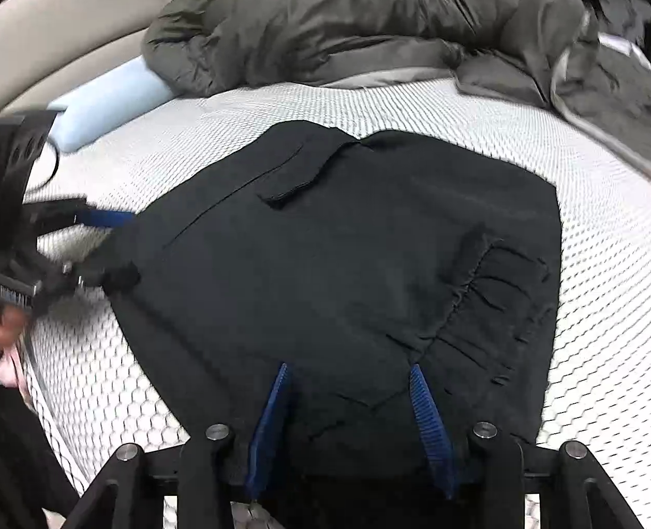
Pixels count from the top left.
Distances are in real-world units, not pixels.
Operator: How far does the spot at pixel (328,527) sit from the spot at pixel (457,327)? Tell me briefly.
Robot: Just about 110 mm.
Operator: How far are the spot at pixel (438,432) and the spot at pixel (478,406) from each other? Answer in a sentence.
Robot: The distance is about 59 mm.
Operator: Looking at this photo, what's the depth of the spot at pixel (214,397)? Answer in a sentence.
Robot: The depth is 132 mm.
